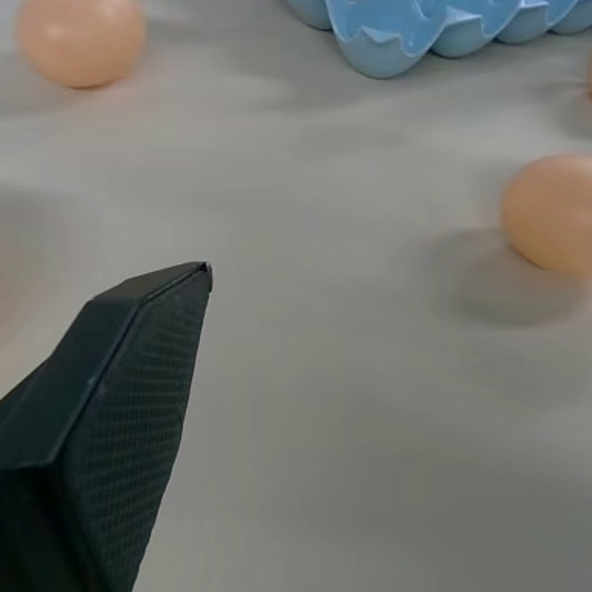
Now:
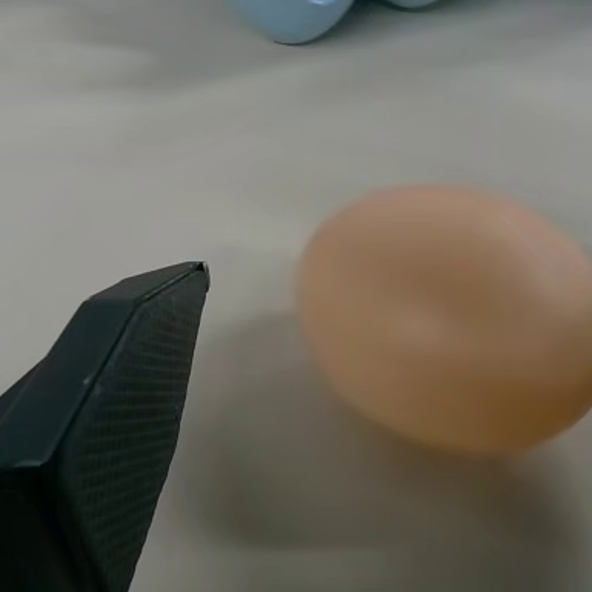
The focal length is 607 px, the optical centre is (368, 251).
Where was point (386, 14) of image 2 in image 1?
[434, 62]
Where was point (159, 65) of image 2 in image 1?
[296, 95]
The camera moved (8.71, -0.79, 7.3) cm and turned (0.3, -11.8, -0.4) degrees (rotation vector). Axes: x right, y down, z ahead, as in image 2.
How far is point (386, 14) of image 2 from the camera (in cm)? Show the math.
Same point in image 1: (434, 62)
Lens distortion: small
Corrected for the turn = (434, 62) rotated by (-0.3, 11.8, 0.4) degrees = (566, 58)
Disparity in x = 566 - 386 = 180 px
Pixels from centre = 566 - 368 = 198 px
Depth = (focal length * move right - pixels from centre * move ahead) / disparity = (607 * 8.71 - 198 * 7.3) / 180 = (5286.97 - 1445.4) / 180 = 3841.57 / 180 = 21.3 cm
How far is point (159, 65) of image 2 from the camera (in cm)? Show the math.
Same point in image 1: (296, 95)
Lens distortion: small
Corrected for the turn = (296, 95) rotated by (-0.3, 11.8, 0.4) degrees = (423, 99)
Disparity in x = 423 - 159 = 264 px
Pixels from centre = 423 - 368 = 55 px
Depth = (focal length * move right - pixels from centre * move ahead) / disparity = (607 * 8.71 - 55 * 7.3) / 264 = (5286.97 - 401.5) / 264 = 4885.47 / 264 = 18.5 cm
